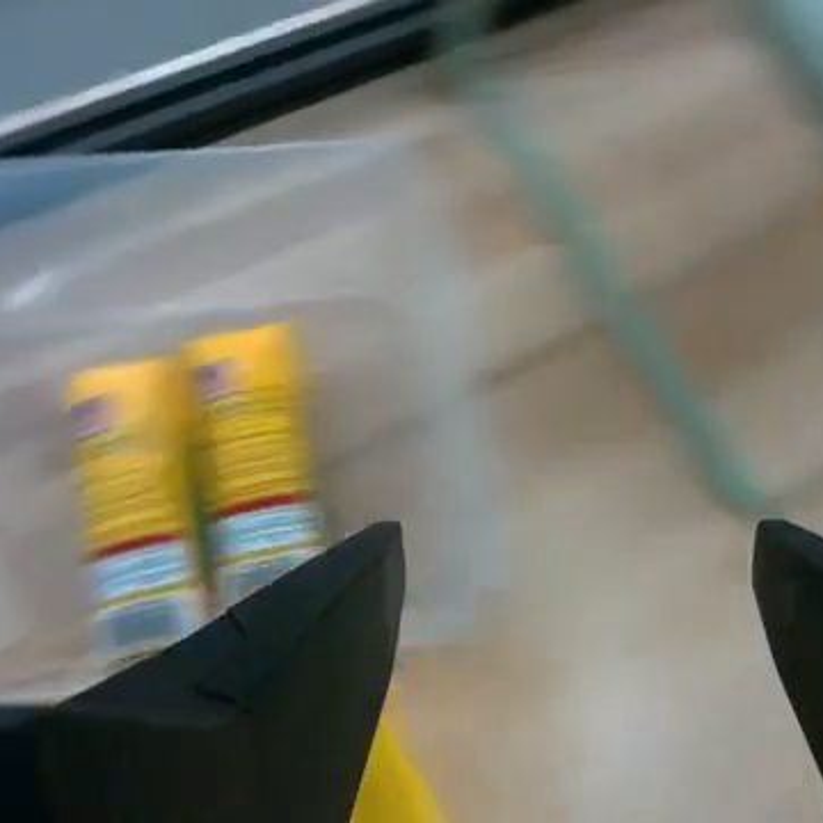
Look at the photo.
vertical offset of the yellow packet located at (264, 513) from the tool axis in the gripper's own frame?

Go 5.1 cm down.

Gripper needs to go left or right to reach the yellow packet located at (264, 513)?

From what I can see, left.

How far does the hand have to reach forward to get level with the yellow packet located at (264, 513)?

That'd be 10.9 cm.

